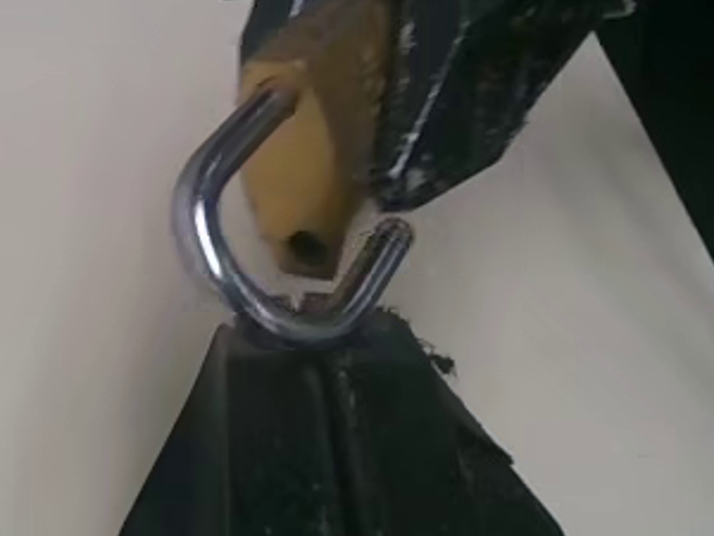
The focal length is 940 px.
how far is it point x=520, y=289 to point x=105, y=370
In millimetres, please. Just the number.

114

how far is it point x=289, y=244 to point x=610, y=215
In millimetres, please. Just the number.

223

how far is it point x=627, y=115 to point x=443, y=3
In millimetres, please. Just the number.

266

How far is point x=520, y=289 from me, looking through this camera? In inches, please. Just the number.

10.6

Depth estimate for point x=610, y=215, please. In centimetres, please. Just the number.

30.1

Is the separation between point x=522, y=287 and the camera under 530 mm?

Yes.

